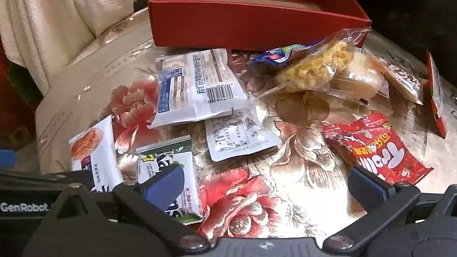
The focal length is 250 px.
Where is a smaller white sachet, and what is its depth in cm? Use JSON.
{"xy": [240, 137], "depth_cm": 24.1}
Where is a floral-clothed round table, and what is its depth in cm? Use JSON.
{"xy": [308, 144], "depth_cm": 25.6}
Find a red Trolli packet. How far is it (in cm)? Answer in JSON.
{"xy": [376, 154], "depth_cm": 22.5}
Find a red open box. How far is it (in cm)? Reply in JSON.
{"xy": [257, 22], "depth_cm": 29.6}
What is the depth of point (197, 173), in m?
0.23
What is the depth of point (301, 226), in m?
0.20
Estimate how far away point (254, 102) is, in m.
0.28
